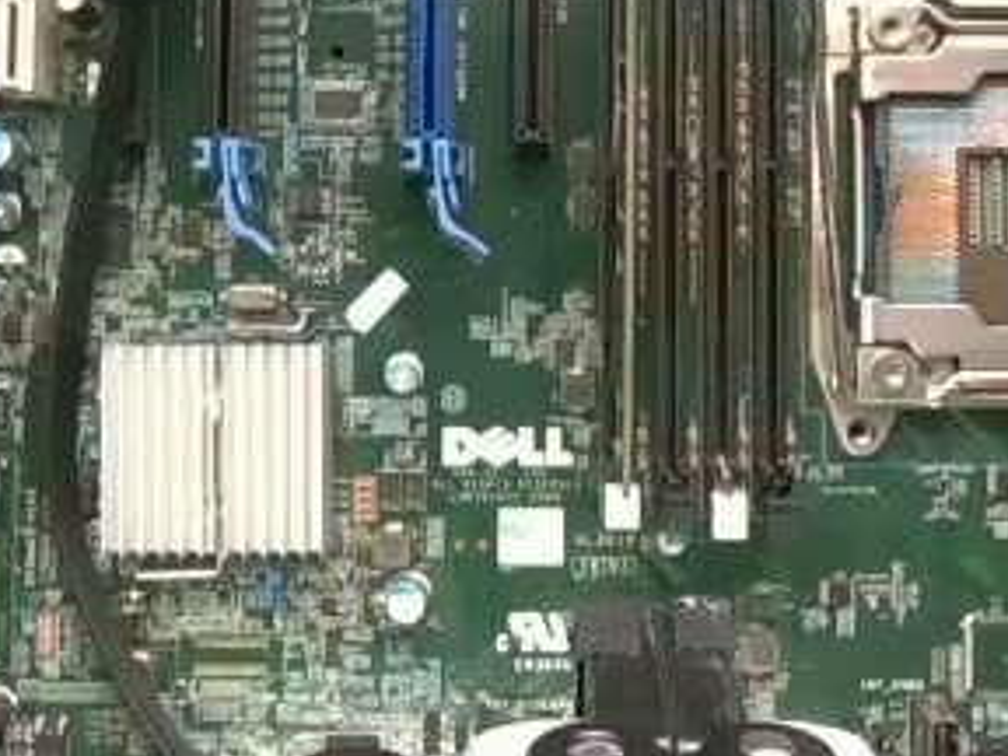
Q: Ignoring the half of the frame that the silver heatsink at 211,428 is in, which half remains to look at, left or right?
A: right
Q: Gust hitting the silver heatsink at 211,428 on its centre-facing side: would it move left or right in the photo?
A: left
